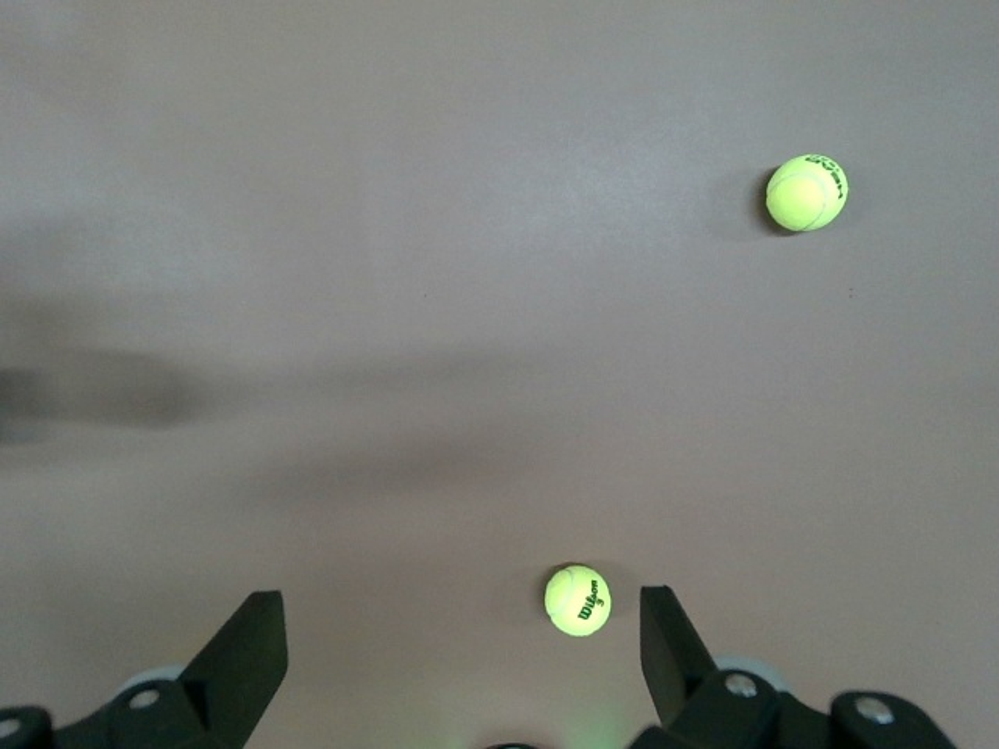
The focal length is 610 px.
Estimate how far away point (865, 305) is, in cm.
59.5
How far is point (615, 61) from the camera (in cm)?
55.6
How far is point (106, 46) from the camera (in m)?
0.564
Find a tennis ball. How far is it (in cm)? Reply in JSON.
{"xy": [578, 599], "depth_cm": 60.7}
